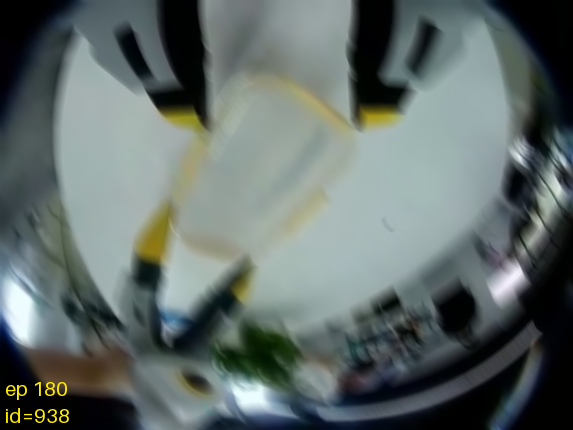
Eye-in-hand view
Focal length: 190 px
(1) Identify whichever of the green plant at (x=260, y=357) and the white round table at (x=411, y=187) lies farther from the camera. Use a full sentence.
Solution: Of the green plant at (x=260, y=357) and the white round table at (x=411, y=187), the camera is farther from the green plant.
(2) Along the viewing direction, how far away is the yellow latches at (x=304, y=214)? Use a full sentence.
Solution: From the lens, the yellow latches at (x=304, y=214) are about 10.6 inches away.
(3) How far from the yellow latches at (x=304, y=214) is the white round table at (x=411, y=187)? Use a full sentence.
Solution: The Euclidean distance from the white round table at (x=411, y=187) to the yellow latches at (x=304, y=214) measures 7.7 inches.
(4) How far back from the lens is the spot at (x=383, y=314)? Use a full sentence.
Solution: The depth of the spot at (x=383, y=314) is 105.0 inches.
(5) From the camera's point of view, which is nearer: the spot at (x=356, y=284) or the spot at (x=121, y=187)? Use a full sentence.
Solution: Of the spot at (x=356, y=284) and the spot at (x=121, y=187), the lower depth value goes to the spot at (x=121, y=187).
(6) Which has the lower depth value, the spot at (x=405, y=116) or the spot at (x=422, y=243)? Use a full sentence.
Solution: Between the spot at (x=422, y=243) and the spot at (x=405, y=116), the nearer to the camera turns out to be the spot at (x=405, y=116).
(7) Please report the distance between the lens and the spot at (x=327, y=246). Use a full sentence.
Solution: From the look of it, the spot at (x=327, y=246) is 13.6 inches from the camera.
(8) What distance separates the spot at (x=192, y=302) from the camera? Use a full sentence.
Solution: Relative to the camera, the spot at (x=192, y=302) sits at a depth of 18.4 inches.
